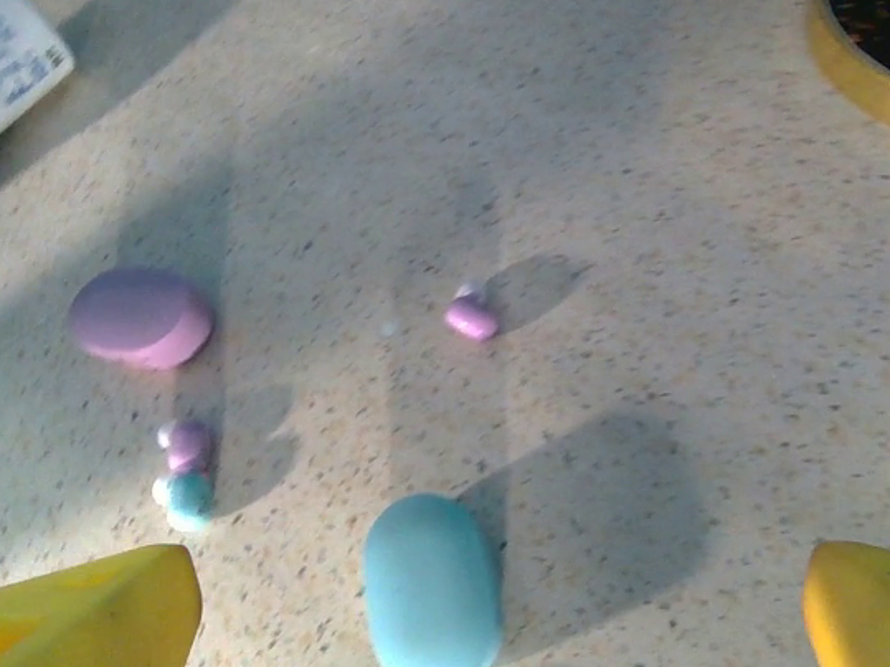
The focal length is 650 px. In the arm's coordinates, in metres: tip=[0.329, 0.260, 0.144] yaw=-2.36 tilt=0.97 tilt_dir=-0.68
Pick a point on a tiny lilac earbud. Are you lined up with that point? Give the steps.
Tiny lilac earbud: pixel (471, 321)
Going straight down, the gripper lands at: (568, 641)
Offset right in the image ≈ -0.029 m
Offset up in the image ≈ 0.112 m
Image right, in the arm's axes = (cos(yaw), sin(yaw)) = (cos(-2.36), sin(-2.36)) = (-0.710, -0.704)
Image up, in the arm's axes = (-sin(yaw), cos(yaw)) = (0.704, -0.710)
Move = offset right * image right + offset up * image up = -0.029 * (-0.710, -0.704) + 0.112 * (0.704, -0.710) = (0.099, -0.059) m
Goal = tip + move = (0.329, 0.260) + (0.099, -0.059) = (0.428, 0.201) m
Length of the move = sqrt(0.099^2 + (-0.059)^2) = 0.115 m
Lined up (within 0.02 m)? 0.115 >= 0.02, so no
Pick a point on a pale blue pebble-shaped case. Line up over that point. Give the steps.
Pale blue pebble-shaped case: pixel (433, 591)
Going straight down, the gripper lands at: (568, 641)
Offset right in the image ≈ -0.038 m
Offset up in the image ≈ 0.013 m
Image right, in the arm's axes = (cos(yaw), sin(yaw)) = (cos(-2.36), sin(-2.36)) = (-0.710, -0.704)
Image up, in the arm's axes = (-sin(yaw), cos(yaw)) = (0.704, -0.710)
Move = offset right * image right + offset up * image up = -0.038 * (-0.710, -0.704) + 0.013 * (0.704, -0.710) = (0.036, 0.018) m
Goal = tip + move = (0.329, 0.260) + (0.036, 0.018) = (0.365, 0.278) m
Length of the move = sqrt(0.036^2 + 0.018^2) = 0.040 m
Lined up to begin with (within 0.02 m)? 0.040 >= 0.02, so no
